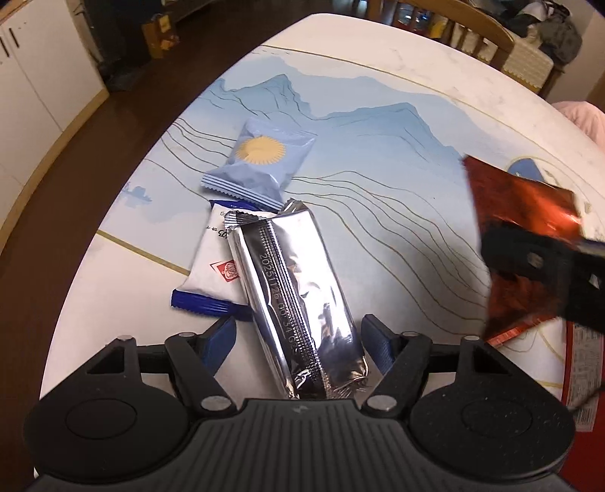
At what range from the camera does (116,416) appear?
0.154 feet

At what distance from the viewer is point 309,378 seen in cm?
13.0

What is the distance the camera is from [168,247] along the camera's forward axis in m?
0.18

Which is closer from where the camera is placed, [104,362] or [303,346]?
[104,362]

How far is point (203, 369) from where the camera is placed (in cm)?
7.4

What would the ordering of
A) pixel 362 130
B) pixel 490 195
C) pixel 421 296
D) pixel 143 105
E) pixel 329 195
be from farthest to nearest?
pixel 143 105
pixel 362 130
pixel 329 195
pixel 421 296
pixel 490 195

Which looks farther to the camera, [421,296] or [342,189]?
[342,189]

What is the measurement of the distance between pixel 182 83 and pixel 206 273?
1698mm

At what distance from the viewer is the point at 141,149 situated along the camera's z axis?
3.798 feet

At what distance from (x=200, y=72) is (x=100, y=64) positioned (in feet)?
2.55

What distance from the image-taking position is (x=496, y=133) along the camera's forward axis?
248 mm

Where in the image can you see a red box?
(582, 379)

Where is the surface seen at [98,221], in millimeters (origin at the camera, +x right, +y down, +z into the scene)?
(-875, -136, 1006)

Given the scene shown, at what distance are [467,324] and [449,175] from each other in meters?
0.13

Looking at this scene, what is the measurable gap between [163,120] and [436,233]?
1.48 m

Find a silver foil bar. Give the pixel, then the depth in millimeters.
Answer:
(299, 299), 140 millimeters

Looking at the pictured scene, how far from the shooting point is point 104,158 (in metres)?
1.14

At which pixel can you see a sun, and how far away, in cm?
(261,159), 18.7 cm

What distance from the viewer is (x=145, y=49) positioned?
1415 mm

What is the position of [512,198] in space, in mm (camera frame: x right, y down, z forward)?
(101, -25, 105)
